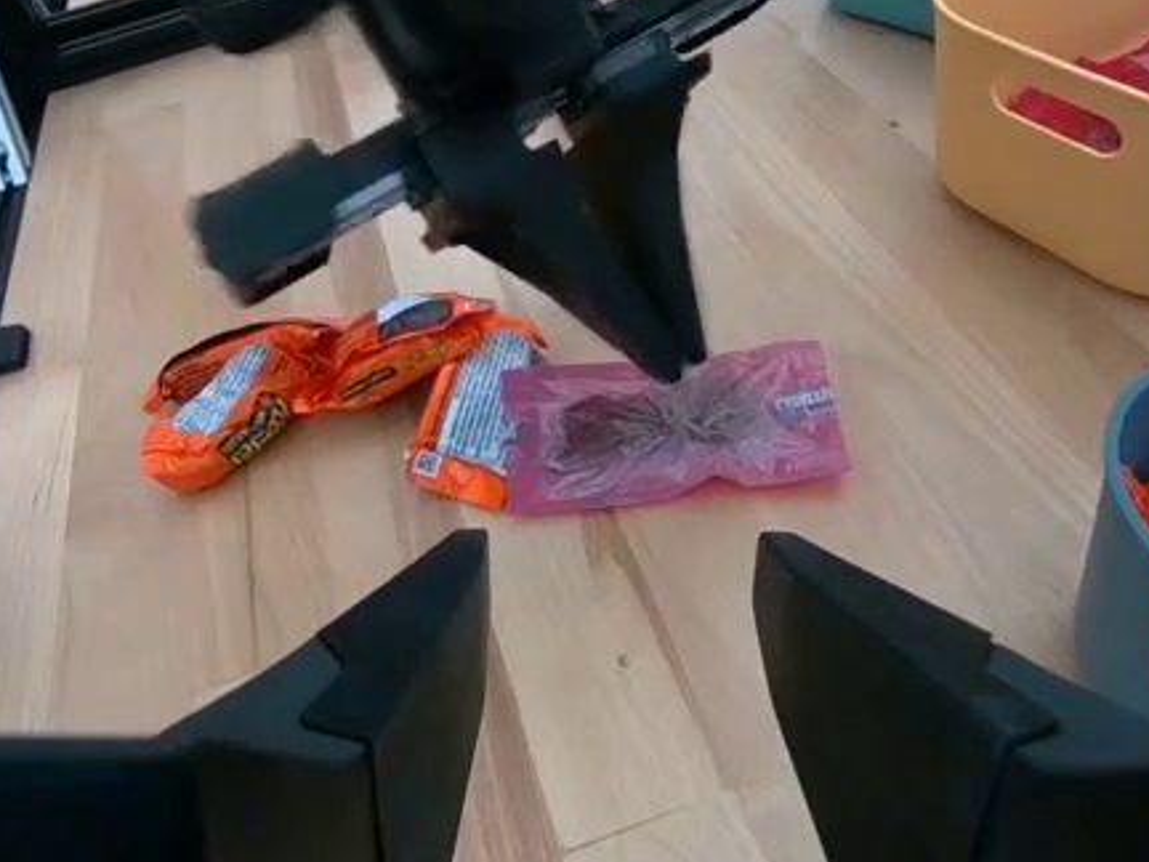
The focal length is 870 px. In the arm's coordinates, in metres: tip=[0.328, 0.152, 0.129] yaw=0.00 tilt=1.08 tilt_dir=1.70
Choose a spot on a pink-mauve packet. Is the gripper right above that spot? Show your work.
Pink-mauve packet: pixel (682, 424)
Spot straight below the gripper: (718, 845)
Offset right in the image ≈ 0.004 m
Offset up in the image ≈ 0.131 m
Image right, in the arm's axes = (cos(yaw), sin(yaw)) = (cos(0.00), sin(0.00)) = (1.000, 0.000)
Image up, in the arm's axes = (-sin(yaw), cos(yaw)) = (0.000, 1.000)
Move = offset right × image right + offset up × image up = 0.004 × (1.000, 0.000) + 0.131 × (0.000, 1.000) = (0.004, 0.131) m
Goal = tip + move = (0.328, 0.152) + (0.004, 0.131) = (0.332, 0.283) m
Length of the move = √(0.004² + 0.131²) = 0.131 m
Lined up (within 0.02 m)? 0.131 ≥ 0.02, so no
